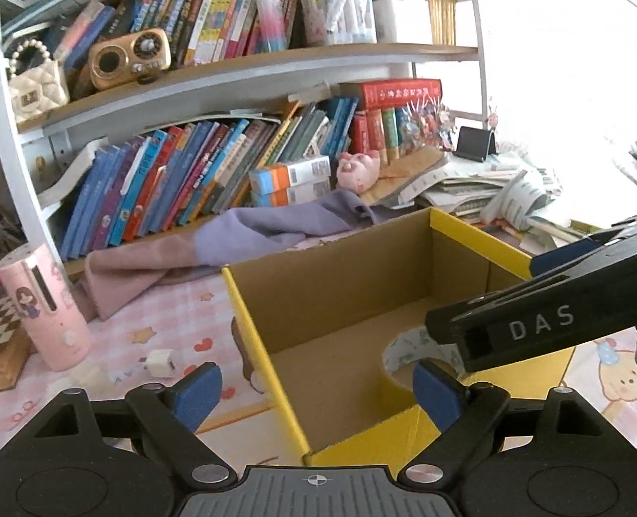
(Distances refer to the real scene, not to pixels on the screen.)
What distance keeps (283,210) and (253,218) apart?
0.191ft

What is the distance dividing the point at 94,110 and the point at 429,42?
655 millimetres

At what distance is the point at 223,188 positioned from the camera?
68.3 cm

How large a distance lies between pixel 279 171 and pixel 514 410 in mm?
604

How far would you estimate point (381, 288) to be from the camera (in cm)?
40.5

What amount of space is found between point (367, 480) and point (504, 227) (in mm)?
602

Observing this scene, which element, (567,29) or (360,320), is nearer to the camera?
(360,320)

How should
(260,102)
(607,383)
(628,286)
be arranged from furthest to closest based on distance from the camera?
(260,102) → (607,383) → (628,286)

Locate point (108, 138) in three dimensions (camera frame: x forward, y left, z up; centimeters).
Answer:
(70.8, 48.1, 28.2)

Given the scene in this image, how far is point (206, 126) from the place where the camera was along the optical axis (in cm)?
62.1

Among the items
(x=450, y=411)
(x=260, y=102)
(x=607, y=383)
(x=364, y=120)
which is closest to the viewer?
(x=450, y=411)

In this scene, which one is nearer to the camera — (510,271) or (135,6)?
(510,271)

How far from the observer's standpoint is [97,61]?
44.3 cm

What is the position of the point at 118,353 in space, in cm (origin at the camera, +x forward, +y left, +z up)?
(41.3, 26.0, -12.1)

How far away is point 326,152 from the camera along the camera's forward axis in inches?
28.77

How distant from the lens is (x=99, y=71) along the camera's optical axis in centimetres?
45.1

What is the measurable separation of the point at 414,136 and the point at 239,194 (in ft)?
1.217

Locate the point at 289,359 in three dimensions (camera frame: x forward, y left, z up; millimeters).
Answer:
(375, 31, -107)

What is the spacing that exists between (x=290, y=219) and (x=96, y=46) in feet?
1.509

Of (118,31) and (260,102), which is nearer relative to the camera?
(118,31)

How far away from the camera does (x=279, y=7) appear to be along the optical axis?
1.762 feet

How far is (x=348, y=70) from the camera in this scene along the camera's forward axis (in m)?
0.828

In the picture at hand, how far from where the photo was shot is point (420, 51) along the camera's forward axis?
618 millimetres
